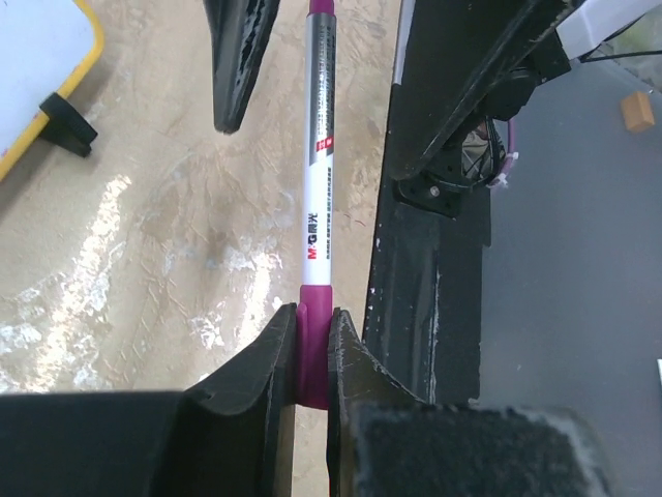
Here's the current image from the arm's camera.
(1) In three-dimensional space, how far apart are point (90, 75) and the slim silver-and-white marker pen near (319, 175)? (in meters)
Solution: around 0.238 meters
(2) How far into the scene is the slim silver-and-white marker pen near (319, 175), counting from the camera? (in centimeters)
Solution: around 13.3 centimeters
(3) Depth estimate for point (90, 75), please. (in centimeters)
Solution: around 27.5 centimeters
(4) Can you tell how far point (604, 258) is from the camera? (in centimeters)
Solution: around 47.5 centimeters
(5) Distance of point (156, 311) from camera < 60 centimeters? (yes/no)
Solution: yes
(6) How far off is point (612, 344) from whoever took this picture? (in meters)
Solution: around 0.436 meters
